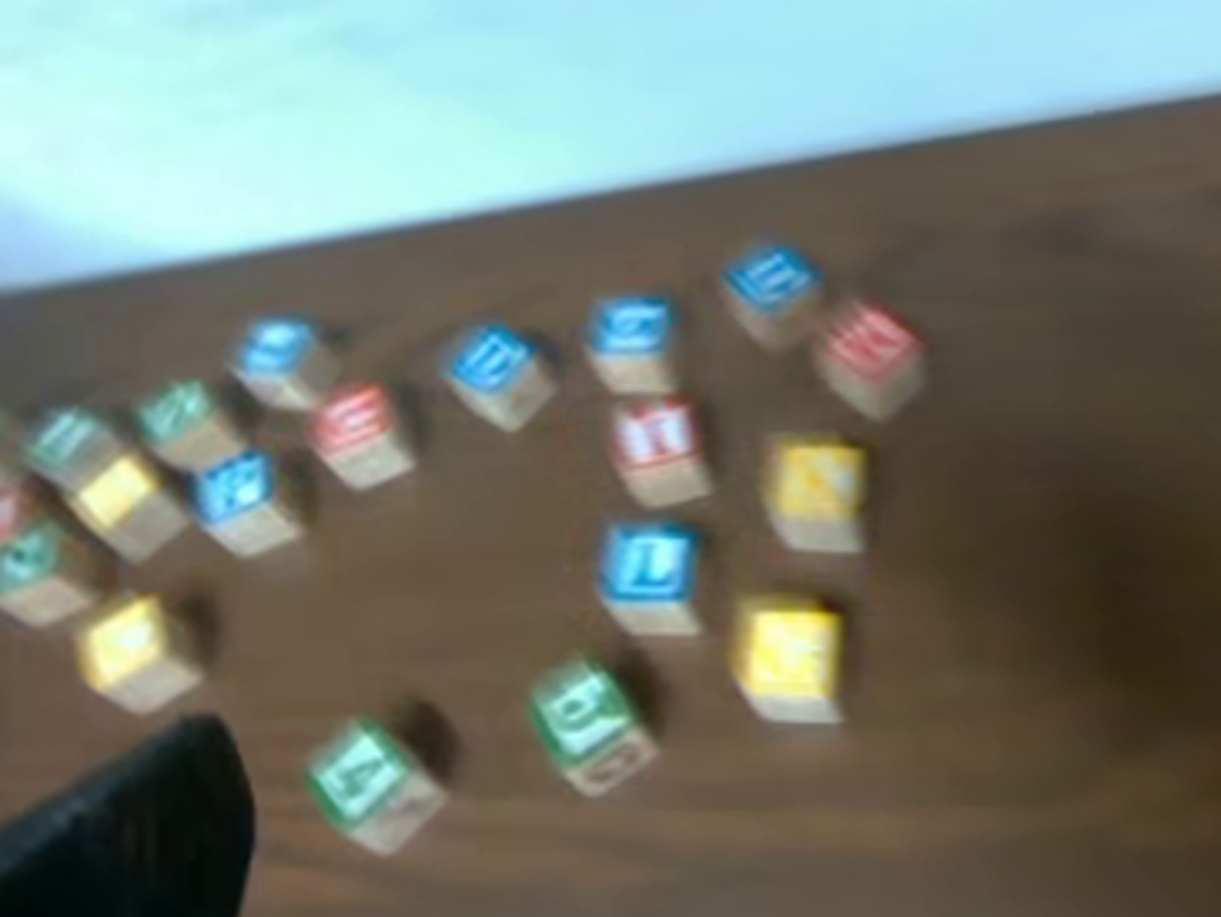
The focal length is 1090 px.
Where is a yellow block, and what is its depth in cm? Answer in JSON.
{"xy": [821, 463], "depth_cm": 42.9}
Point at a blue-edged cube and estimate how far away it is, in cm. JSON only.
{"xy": [500, 379], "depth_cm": 48.6}
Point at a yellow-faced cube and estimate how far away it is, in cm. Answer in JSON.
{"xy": [791, 627], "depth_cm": 39.0}
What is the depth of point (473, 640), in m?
0.445
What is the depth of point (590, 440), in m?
0.498
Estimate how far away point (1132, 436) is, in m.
0.452
